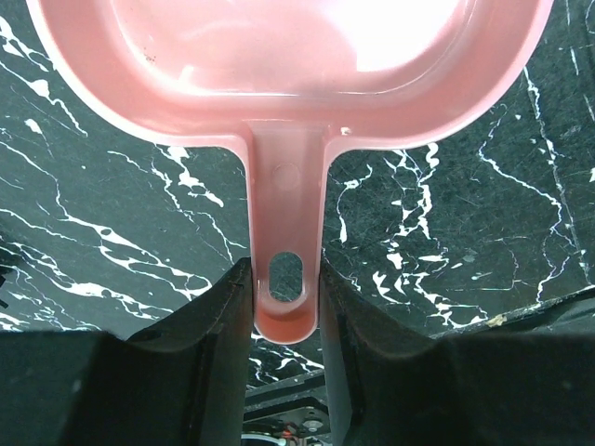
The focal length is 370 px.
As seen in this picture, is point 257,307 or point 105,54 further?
point 257,307

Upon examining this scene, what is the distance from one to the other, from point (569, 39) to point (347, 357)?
0.140 m

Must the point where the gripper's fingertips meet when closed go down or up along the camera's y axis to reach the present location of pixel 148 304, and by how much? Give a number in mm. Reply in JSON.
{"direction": "down", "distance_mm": 36}

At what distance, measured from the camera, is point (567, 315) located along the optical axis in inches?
9.67

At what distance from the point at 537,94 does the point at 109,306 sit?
274 millimetres

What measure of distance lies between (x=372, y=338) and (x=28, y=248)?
8.97 inches

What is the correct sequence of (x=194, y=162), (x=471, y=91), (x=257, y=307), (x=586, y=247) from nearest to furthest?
(x=471, y=91) → (x=257, y=307) → (x=194, y=162) → (x=586, y=247)

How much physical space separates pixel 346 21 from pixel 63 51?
8.7 cm

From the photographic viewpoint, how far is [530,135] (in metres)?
0.152

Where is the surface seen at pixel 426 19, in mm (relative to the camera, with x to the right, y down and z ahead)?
(45, -69, 120)

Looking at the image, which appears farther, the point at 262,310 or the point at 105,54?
the point at 262,310

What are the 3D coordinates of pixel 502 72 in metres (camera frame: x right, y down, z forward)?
(0.060, -0.043, 0.102)

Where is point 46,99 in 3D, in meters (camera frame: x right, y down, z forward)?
(-0.104, -0.054, 0.153)

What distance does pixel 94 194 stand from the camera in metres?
0.187

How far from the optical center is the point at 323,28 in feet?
0.403

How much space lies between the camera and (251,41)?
12.6 cm

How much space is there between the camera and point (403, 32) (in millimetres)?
122

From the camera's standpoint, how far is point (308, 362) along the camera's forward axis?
0.970 feet

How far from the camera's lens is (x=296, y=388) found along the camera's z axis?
1.099 feet

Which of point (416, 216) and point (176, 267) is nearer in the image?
point (416, 216)

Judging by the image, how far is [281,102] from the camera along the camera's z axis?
134 millimetres

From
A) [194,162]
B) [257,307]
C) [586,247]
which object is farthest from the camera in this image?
[586,247]

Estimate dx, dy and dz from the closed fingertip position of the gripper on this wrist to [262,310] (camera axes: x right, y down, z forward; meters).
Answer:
(-0.009, 0.015, -0.006)

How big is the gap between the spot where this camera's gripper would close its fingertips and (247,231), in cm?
5.6

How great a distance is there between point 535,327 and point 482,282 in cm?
8.1

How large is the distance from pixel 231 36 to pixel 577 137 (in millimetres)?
147

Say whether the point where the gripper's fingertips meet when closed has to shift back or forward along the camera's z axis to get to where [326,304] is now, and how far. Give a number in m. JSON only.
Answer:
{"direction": "back", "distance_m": 0.045}
